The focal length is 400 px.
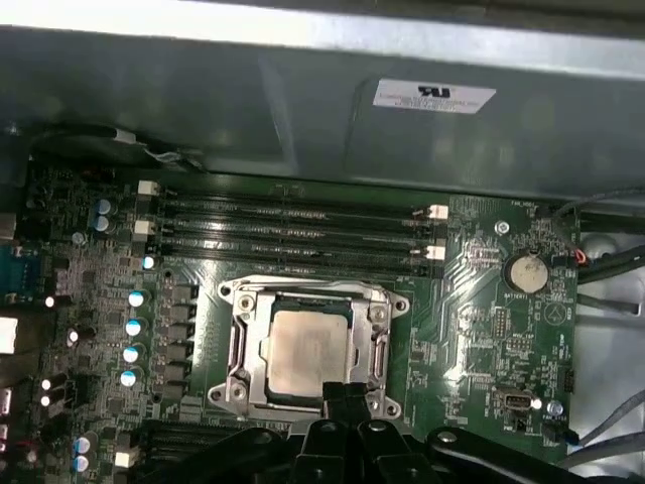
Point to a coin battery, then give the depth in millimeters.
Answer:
[524, 272], 210 millimeters

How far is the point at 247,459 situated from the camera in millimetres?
103

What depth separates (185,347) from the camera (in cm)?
20.7

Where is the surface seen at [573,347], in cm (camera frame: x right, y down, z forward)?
(13.8, 5.5, 21.5)

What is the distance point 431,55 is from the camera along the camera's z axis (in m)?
0.069

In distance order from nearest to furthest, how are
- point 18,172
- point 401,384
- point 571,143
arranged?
point 571,143
point 18,172
point 401,384

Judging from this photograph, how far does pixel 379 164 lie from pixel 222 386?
0.139 meters

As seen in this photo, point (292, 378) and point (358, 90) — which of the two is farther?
point (292, 378)

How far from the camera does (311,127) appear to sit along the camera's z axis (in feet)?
0.461

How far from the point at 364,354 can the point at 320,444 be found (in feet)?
0.361

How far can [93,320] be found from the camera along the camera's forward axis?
0.213 m

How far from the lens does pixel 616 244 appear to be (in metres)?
0.231

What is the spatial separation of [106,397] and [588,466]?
0.270 meters

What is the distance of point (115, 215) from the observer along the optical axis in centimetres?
21.5

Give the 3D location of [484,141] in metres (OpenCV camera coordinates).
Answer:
(0.057, -0.036, 0.138)

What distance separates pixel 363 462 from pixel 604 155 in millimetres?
129

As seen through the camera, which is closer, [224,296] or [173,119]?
[173,119]

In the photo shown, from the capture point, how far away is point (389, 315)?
210mm

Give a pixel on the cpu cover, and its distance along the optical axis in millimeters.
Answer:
(310,294), 208 millimeters
